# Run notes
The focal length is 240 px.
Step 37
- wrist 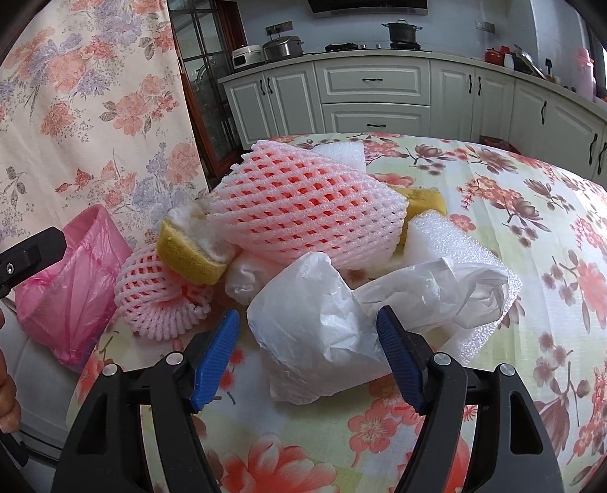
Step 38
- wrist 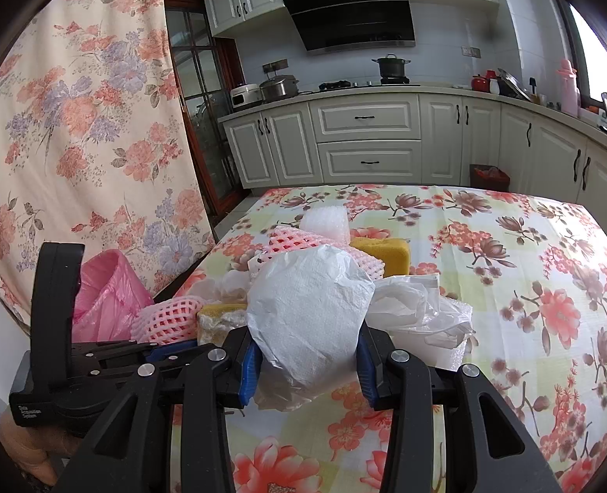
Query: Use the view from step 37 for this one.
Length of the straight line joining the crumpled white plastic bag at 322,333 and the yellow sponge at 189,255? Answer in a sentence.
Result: Measured point to point, the crumpled white plastic bag at 322,333 and the yellow sponge at 189,255 are 0.091 metres apart.
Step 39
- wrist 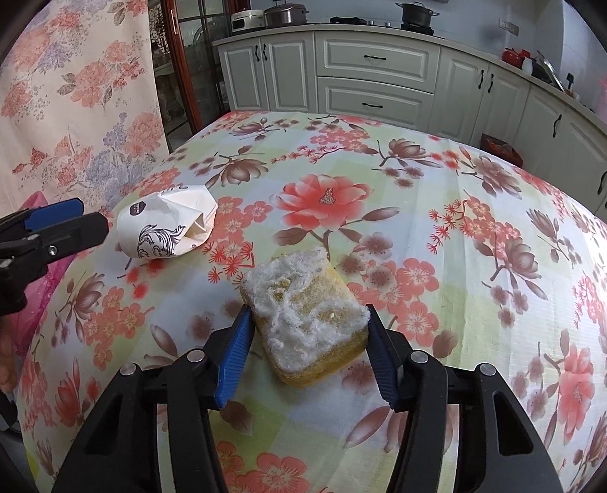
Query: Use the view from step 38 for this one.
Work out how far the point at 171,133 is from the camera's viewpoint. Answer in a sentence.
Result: Relative to the camera, the point at 171,133 sits at a depth of 0.569 metres.
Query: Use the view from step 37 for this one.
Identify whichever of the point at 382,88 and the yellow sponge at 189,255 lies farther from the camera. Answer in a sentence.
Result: Comparing the yellow sponge at 189,255 and the point at 382,88, the more distant object is the point at 382,88.
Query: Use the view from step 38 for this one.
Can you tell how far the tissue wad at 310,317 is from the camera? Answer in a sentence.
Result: From the lens, the tissue wad at 310,317 is about 0.086 metres away.
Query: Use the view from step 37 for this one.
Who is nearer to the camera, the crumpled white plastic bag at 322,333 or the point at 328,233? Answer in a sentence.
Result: Checking the crumpled white plastic bag at 322,333 against the point at 328,233, the one with less depth is the crumpled white plastic bag at 322,333.
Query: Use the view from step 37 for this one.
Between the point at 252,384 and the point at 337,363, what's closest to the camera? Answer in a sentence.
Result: Comparing the point at 252,384 and the point at 337,363, the smaller distance from the camera belongs to the point at 337,363.
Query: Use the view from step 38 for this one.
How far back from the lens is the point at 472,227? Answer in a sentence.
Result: From the look of it, the point at 472,227 is 0.297 metres from the camera.
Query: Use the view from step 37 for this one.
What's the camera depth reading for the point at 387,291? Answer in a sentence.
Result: The point at 387,291 lies at roughly 0.104 metres from the camera.
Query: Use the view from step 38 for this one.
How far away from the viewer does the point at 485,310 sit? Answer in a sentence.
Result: The distance between the lens and the point at 485,310 is 0.191 metres.
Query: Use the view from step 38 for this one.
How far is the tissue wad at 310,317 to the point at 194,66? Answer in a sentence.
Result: The actual distance between the tissue wad at 310,317 and the point at 194,66 is close to 2.374 metres.
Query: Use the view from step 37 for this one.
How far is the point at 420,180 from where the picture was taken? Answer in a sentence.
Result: Seen from the camera, the point at 420,180 lies at a depth of 0.264 metres.
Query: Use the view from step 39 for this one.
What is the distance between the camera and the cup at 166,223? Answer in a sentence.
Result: The cup at 166,223 sits 0.139 metres from the camera.
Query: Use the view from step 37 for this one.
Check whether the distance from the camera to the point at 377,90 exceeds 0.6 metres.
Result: Yep.
